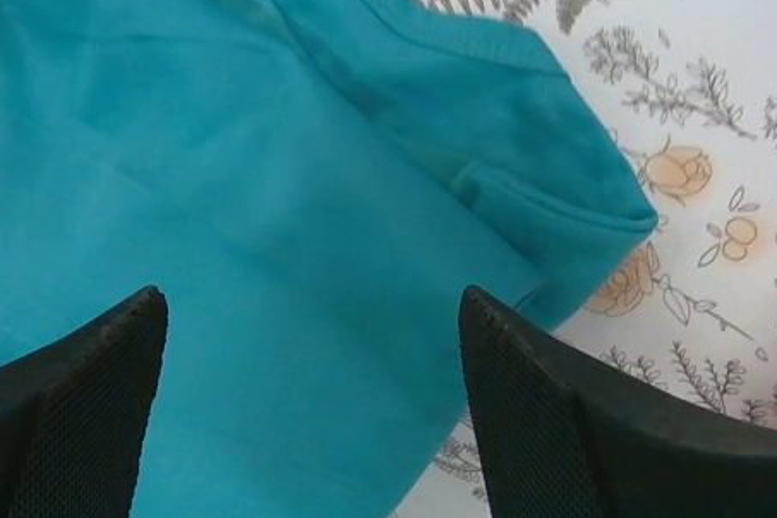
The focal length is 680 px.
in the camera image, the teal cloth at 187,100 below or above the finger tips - Above
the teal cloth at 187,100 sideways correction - Left: 0.044 metres
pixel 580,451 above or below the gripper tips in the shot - Below
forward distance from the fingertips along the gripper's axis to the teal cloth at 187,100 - 0.102 metres
